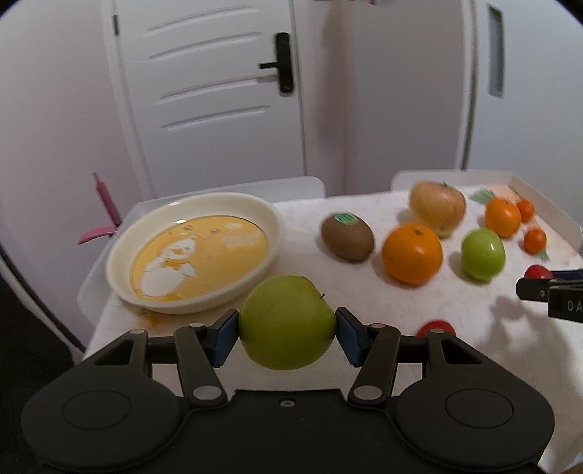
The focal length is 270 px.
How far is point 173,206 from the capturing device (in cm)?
34.2

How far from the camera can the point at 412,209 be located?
0.29m

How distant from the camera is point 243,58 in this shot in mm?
907

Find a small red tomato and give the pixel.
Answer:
(435, 325)

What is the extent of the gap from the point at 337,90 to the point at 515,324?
1142 millimetres

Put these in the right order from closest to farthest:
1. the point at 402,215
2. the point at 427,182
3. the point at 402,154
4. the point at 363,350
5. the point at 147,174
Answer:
the point at 363,350 < the point at 427,182 < the point at 402,215 < the point at 402,154 < the point at 147,174

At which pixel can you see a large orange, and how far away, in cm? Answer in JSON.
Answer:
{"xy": [412, 253], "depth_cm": 22.1}

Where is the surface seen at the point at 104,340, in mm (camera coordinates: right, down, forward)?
(-172, 82, 203)

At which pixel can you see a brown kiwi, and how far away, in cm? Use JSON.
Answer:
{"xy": [347, 237], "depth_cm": 26.4}

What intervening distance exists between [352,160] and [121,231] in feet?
3.39

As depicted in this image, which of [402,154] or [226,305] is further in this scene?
[402,154]

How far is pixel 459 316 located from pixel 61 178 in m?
1.02

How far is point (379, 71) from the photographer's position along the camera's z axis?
25.55 inches

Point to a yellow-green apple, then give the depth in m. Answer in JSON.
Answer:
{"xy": [287, 323], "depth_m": 0.123}

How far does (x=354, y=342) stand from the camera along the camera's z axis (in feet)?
0.35

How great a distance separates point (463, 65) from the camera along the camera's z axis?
0.32 m

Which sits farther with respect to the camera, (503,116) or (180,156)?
(180,156)

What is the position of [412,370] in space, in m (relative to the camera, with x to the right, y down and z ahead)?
(0.092, 0.087, 0.174)

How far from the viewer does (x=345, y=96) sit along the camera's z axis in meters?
1.01

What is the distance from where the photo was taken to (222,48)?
2.843 ft

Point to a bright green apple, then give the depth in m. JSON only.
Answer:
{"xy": [483, 255], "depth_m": 0.213}

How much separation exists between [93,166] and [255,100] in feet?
2.36

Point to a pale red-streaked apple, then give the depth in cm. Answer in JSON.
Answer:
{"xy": [437, 206], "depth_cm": 26.5}
